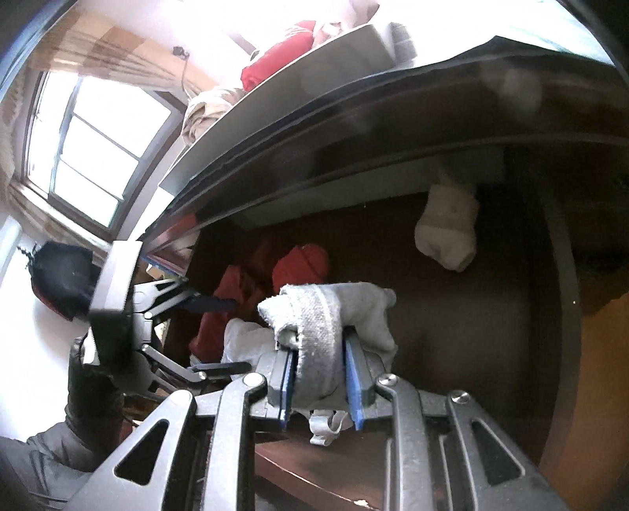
Measured point to point, the surface at (308, 150) and the pale sock located at (448, 228) are 0.125 meters apart.
The range from the camera to the surface at (308, 150) is 0.143 meters.
Along the camera's viewing axis, the pale sock located at (448, 228) is 0.176 meters out.
From the lens, the surface at (428, 311) is about 0.190 meters away.
